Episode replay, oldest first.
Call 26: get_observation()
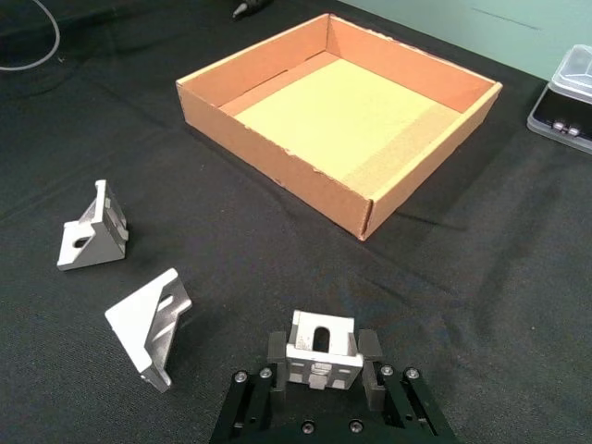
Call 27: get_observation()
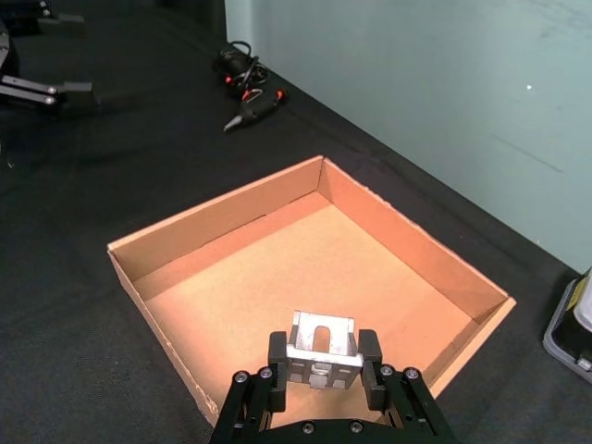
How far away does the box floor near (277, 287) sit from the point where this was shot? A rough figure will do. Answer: Roughly 0.28 meters.
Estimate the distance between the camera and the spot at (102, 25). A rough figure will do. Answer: 0.62 meters, roughly.
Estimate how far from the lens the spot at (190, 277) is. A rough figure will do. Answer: 0.28 meters or so.
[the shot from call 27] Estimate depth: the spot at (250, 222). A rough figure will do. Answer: The depth is 0.33 meters.
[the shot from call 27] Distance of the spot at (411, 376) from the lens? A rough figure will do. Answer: It's roughly 0.14 meters from the lens.
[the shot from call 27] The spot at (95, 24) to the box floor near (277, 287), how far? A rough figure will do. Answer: It's about 0.61 meters.
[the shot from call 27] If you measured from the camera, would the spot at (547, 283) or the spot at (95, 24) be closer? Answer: Pretty sure it's the spot at (547, 283).
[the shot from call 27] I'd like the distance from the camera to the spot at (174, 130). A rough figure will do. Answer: Estimated at 0.42 meters.
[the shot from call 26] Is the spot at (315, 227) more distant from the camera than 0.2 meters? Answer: Yep.
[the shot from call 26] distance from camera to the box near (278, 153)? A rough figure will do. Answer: I'd say 0.26 meters.
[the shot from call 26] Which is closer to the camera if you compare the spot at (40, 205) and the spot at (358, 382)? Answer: The closer one is the spot at (358, 382).
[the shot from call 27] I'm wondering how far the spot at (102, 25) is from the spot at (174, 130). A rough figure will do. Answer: About 0.36 meters, straight-line.
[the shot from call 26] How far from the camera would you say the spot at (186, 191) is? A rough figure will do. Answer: Estimated at 0.28 meters.
